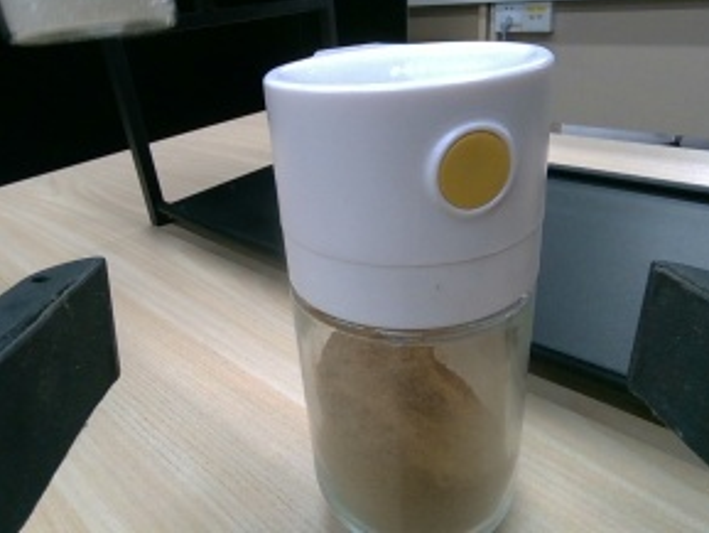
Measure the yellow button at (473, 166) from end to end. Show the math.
True size ≈ 1.5 cm
Opposite edges: (473, 131), (473, 207)
Size in the image = 207 − 131 = 76 px
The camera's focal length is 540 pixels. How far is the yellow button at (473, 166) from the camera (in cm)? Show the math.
Distance = focal length × true size ÷ size in the image = 540 × 1.5 ÷ 76 = 10.7 cm
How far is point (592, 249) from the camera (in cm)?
29.3
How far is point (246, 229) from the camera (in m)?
0.353
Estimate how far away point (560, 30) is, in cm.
154.5
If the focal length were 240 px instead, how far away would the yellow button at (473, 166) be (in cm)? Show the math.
Distance = focal length × true size ÷ size in the image = 240 × 1.5 ÷ 76 = 4.7 cm
